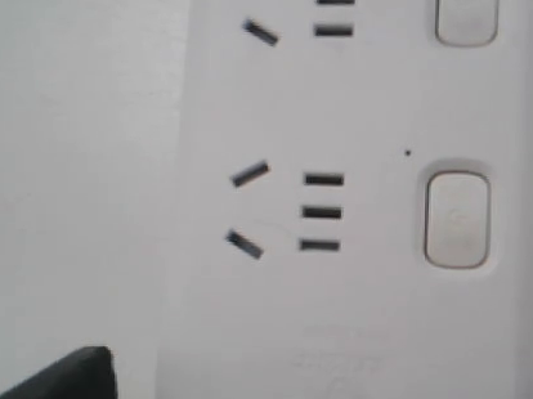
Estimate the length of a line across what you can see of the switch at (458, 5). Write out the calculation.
Physical size ~ 1.1 cm
Edges: (437, 5), (497, 7)
Size in pixels = sqrt((497 - 437)**2 + (7 - 5)**2) = 60 px
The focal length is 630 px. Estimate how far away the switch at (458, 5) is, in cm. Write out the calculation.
Depth = focal length * physical size / size in pixels = 630 * 1.1 / 60 = 11.6 cm
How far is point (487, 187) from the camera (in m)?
0.114
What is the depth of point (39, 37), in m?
0.156
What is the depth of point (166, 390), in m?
0.115
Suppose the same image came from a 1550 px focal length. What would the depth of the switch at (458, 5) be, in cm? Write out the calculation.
Depth = focal length * physical size / size in pixels = 1550 * 1.1 / 60 = 28.4 cm
